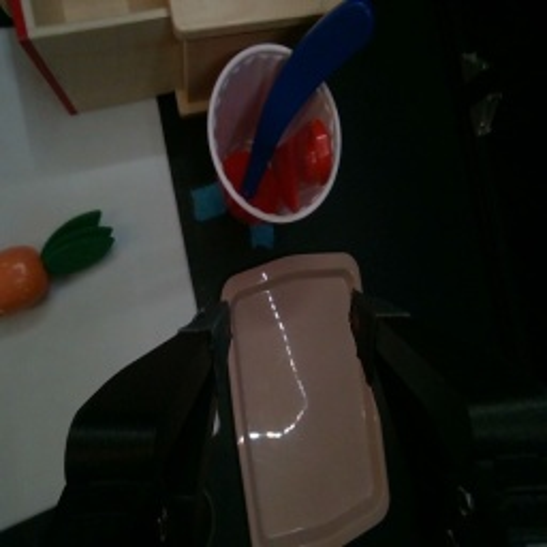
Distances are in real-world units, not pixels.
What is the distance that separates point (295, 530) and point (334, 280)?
0.189 metres

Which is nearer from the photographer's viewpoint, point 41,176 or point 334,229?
point 41,176

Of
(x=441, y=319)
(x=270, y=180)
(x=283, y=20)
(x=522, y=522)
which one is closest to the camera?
(x=522, y=522)

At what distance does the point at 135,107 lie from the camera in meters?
0.309

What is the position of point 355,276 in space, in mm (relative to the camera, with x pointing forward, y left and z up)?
(351, -87, -2)

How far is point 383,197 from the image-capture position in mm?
373

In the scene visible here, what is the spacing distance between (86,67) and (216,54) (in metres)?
0.097

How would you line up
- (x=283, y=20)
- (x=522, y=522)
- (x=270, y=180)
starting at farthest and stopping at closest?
(x=270, y=180) > (x=283, y=20) > (x=522, y=522)

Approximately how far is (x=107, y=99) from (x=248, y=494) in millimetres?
295

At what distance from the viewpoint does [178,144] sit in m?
0.319

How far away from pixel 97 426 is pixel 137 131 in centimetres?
27.9

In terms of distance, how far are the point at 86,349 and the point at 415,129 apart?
38.8 centimetres

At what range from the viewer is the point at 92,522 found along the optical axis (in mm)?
67

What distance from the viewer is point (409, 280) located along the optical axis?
372mm

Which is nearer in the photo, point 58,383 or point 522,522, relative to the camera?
point 522,522

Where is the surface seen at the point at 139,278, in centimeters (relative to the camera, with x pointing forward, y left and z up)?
(29.9, 11.8, -0.3)

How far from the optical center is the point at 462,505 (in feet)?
0.242

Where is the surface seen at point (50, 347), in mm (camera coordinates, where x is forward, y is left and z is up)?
(275, 184, -45)

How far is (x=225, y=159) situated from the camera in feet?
0.961

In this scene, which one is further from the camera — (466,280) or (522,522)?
(466,280)

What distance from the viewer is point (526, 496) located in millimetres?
66

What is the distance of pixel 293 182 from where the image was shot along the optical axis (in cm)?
27.1

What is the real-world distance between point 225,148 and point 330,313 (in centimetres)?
16.2
